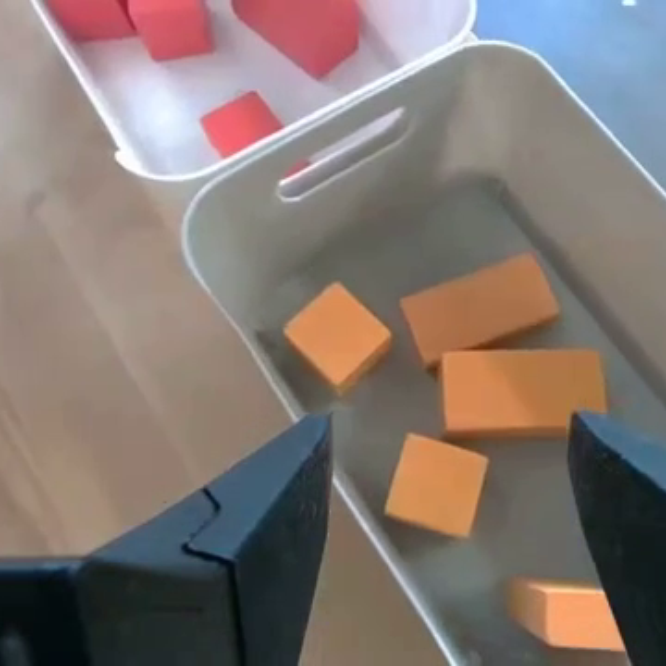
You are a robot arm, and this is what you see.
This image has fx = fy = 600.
After releasing the orange-yellow bar block near column 513, row 389, which way in the camera image should the wrist move to get to the red block near column 308, row 28, right or left? left
Asked which side of the red block near column 308, row 28 the orange-yellow bar block near column 513, row 389 is on, which answer would be a lie, right or left? left
If pixels are streamed from the bottom row upward, does the red block near column 308, row 28 arrive before the orange-yellow bar block near column 513, row 389? no
